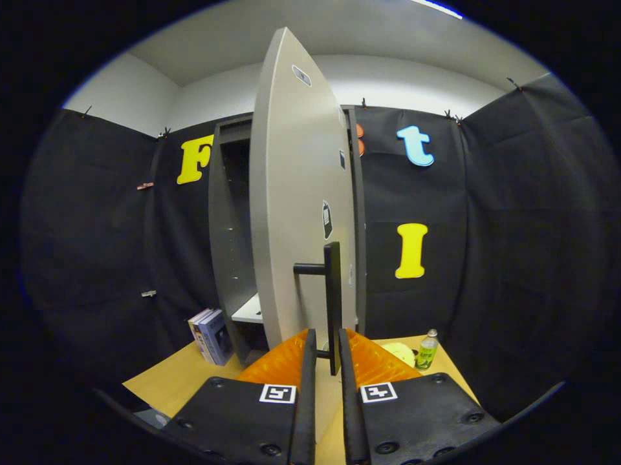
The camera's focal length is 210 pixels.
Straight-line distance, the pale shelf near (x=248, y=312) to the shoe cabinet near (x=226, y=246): 9 inches.
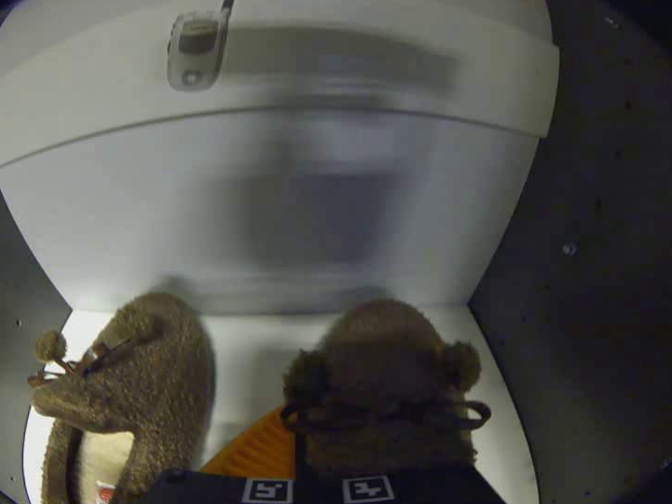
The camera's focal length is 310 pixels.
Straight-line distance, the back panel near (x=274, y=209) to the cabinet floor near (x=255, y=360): 4 inches.
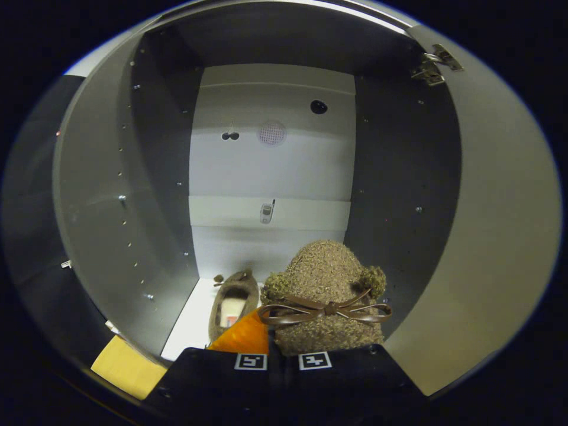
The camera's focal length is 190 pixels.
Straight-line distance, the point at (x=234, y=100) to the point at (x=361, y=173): 12 inches.
